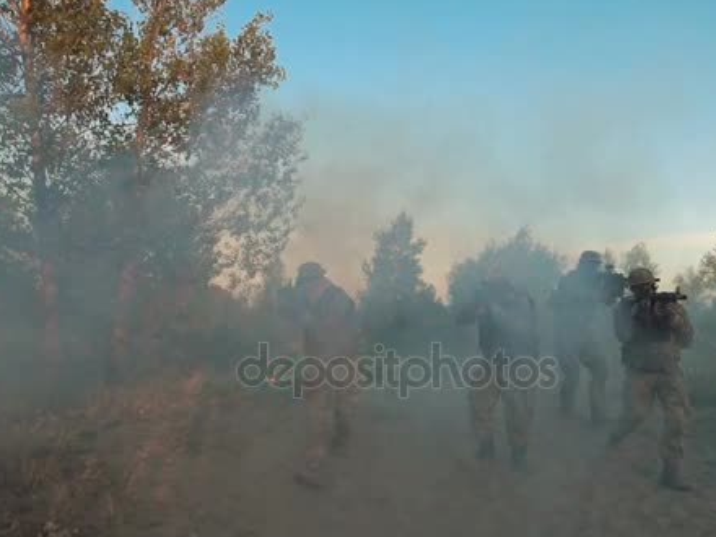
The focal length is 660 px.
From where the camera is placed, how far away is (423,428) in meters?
8.47

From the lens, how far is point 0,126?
10.1 m

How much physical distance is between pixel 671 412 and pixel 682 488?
681mm

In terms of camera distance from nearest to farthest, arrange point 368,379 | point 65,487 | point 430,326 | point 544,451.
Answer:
point 65,487 → point 544,451 → point 368,379 → point 430,326

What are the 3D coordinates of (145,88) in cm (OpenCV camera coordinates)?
(-342, -290, 1090)

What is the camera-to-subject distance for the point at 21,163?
10449mm

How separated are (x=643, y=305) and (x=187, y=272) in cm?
821

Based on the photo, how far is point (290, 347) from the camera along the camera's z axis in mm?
13228

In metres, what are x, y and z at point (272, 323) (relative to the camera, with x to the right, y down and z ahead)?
(-2.00, 1.29, 15.76)

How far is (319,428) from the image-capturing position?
6.83 m

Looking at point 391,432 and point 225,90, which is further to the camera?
point 225,90

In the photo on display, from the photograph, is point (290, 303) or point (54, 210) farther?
point (54, 210)

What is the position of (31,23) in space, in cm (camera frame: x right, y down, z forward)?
(-504, -380, 1057)

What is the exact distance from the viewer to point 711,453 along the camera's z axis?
702 cm

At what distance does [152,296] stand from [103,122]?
313 centimetres

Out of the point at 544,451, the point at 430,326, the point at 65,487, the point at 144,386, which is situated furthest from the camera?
the point at 430,326

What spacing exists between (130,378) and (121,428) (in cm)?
289

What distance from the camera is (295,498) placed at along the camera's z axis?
6005 mm

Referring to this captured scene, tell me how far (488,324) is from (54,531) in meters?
4.35

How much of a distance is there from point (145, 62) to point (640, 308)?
8.54m

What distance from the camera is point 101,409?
28.1ft

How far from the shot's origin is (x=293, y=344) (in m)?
13.8
